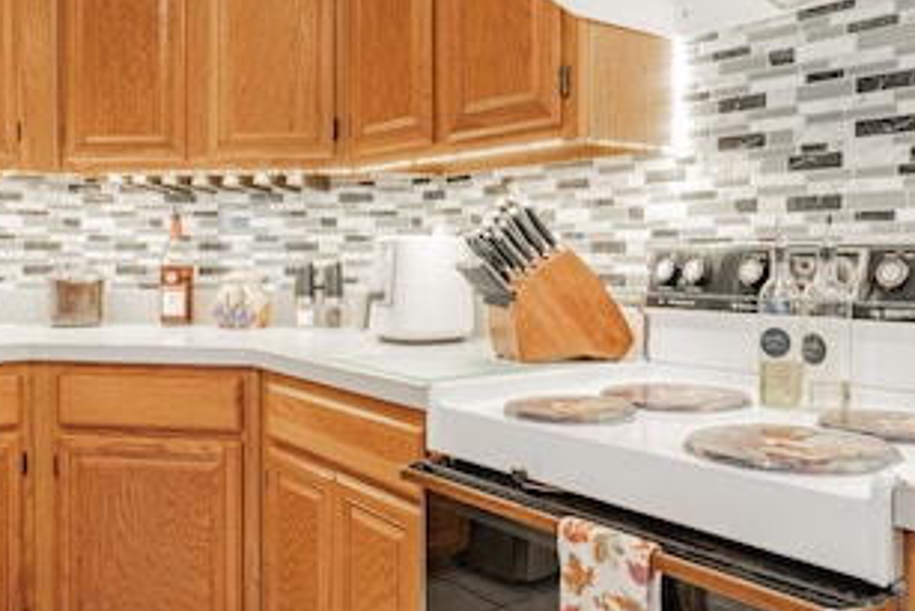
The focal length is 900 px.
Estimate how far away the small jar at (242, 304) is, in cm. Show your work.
Opposite edges: (213, 303), (271, 303)
True size ≈ 17.6 cm
Size in the image = 271 - 213 = 58 px
Distance = focal length · true size / size in the image = 900 · 17.6 / 58 = 273.1 cm
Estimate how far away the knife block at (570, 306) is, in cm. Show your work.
Opposite edges: (488, 331), (635, 331)
True size ≈ 30.7 cm
Size in the image = 635 - 488 = 147 px
Distance = focal length · true size / size in the image = 900 · 30.7 / 147 = 188.0 cm
